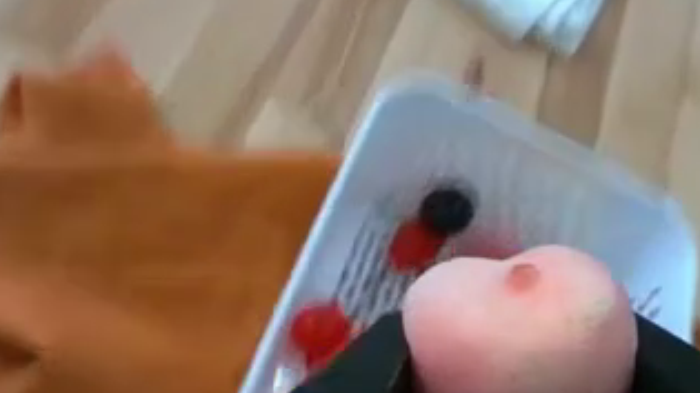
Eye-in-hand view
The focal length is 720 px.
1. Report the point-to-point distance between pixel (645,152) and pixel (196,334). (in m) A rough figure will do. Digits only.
0.28
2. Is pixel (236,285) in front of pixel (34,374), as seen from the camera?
No.
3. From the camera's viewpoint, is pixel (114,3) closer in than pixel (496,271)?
No.
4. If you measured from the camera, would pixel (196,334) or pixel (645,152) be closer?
pixel (196,334)
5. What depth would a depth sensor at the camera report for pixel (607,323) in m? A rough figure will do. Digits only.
0.09
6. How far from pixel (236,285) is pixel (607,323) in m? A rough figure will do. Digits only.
0.24
